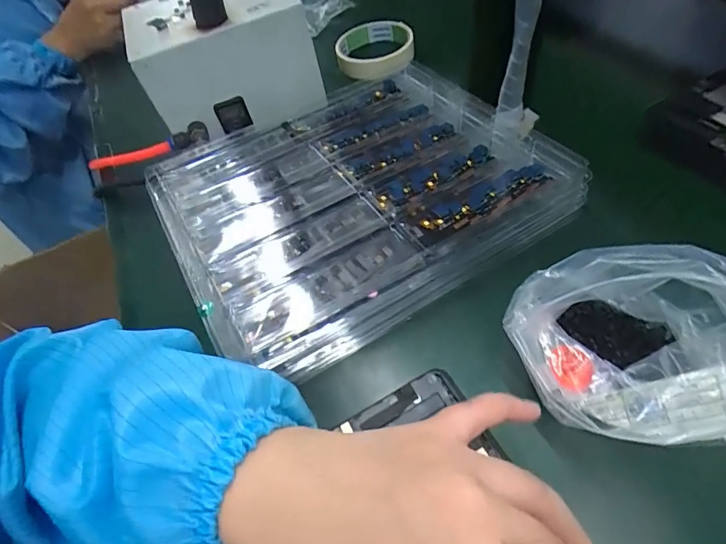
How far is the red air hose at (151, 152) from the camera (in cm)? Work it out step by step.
Endpoints: (91, 170), (206, 127)
Physical span ~ 12.3 cm
Span in pixels = sqrt((206 - 91)**2 + (170 - 127)**2) = 123 px
Focal length ~ 440 px
Depth = focal length * physical span / span in pixels = 440 * 12.3 / 123 = 44.0 cm
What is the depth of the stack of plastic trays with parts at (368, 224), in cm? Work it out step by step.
Endpoints: (202, 322), (586, 159)
Physical span ~ 33.3 cm
Span in pixels = sqrt((586 - 202)**2 + (322 - 159)**2) = 417 px
Depth = focal length * physical span / span in pixels = 440 * 33.3 / 417 = 35.1 cm
